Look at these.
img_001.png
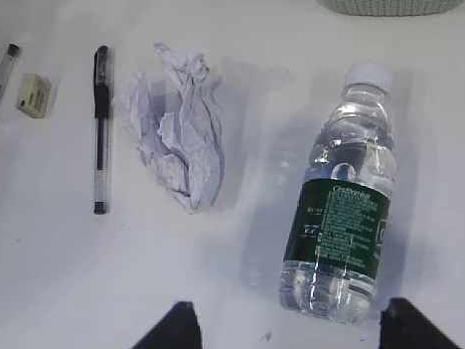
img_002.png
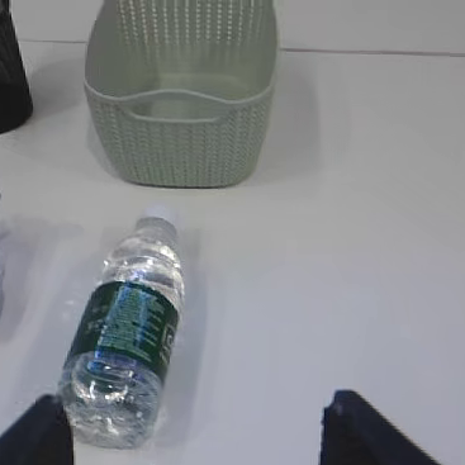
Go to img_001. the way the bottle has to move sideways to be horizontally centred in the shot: left.
